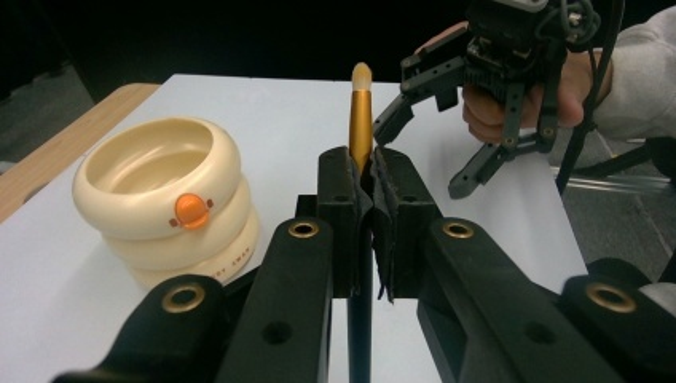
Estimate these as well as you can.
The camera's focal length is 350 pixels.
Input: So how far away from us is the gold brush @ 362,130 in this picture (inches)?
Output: 4.8 inches
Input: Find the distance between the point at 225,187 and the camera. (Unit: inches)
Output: 8.6 inches
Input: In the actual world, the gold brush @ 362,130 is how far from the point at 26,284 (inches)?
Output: 12.1 inches
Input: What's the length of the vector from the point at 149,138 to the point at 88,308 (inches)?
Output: 5.2 inches
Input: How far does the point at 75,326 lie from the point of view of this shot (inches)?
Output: 9.5 inches
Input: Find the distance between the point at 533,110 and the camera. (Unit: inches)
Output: 9.6 inches
